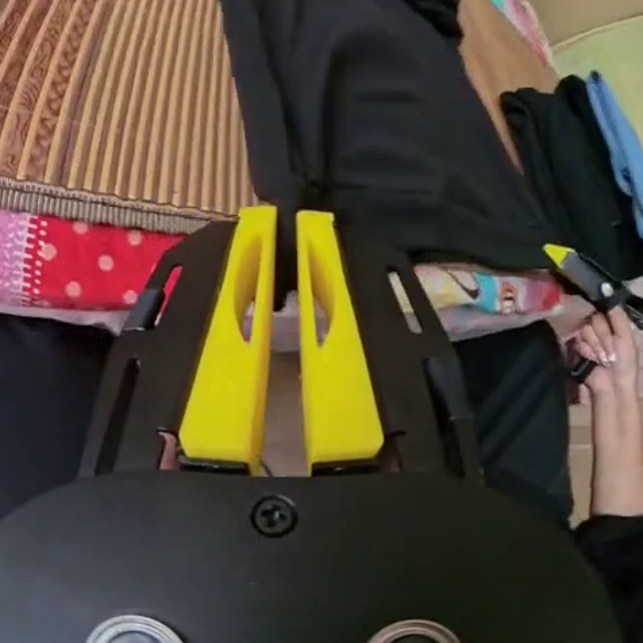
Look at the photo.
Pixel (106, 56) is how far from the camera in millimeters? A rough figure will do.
~168 mm
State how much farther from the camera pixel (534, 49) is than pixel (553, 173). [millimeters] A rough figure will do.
~421 mm
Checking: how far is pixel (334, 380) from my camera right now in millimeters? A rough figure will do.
~79 mm
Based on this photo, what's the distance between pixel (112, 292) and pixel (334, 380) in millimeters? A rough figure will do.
~158 mm
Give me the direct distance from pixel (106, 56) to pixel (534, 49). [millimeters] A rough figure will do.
~1436 mm
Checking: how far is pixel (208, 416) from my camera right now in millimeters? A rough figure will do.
~71 mm
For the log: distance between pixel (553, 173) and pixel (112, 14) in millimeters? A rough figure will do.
~683 mm
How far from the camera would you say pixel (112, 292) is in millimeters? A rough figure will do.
~186 mm
